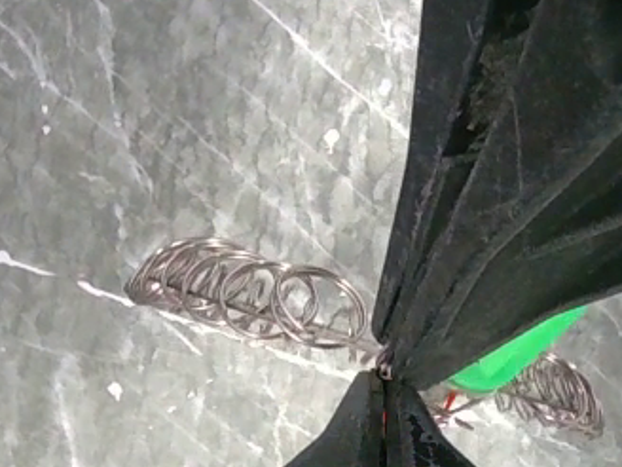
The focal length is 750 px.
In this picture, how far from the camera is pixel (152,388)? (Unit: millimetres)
about 379 millimetres
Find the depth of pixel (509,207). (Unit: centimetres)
about 9.0 centimetres
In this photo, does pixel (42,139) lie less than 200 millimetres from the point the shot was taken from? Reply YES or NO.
NO
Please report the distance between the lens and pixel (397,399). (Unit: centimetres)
about 12.1 centimetres
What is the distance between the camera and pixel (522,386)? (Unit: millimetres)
about 381 millimetres
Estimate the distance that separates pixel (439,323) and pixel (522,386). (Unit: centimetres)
about 29.4 centimetres
